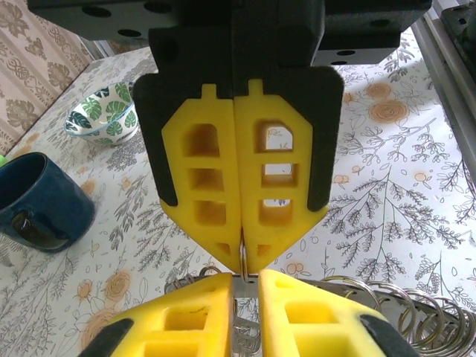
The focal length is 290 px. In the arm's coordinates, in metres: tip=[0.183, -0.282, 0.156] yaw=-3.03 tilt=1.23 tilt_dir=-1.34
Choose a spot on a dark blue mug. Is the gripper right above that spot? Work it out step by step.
Dark blue mug: at (47, 212)
Spot straight below the gripper: (251, 292)
Gap right in the picture ≈ -0.236 m
Gap up in the picture ≈ 0.139 m
Picture right, in the arm's axes = (cos(yaw), sin(yaw)) = (cos(-3.03), sin(-3.03)) = (-0.994, -0.111)
Picture up, in the arm's axes = (-sin(yaw), cos(yaw)) = (0.111, -0.994)
Move = gap right · picture right + gap up · picture up = -0.236 · (-0.994, -0.111) + 0.139 · (0.111, -0.994) = (0.250, -0.112) m
New position = tip + move = (0.183, -0.282) + (0.250, -0.112) = (0.433, -0.394) m
Distance to move = √(0.250² + (-0.112)²) = 0.274 m
Lined up (within 0.02 m)? 0.274 ≥ 0.02, so no
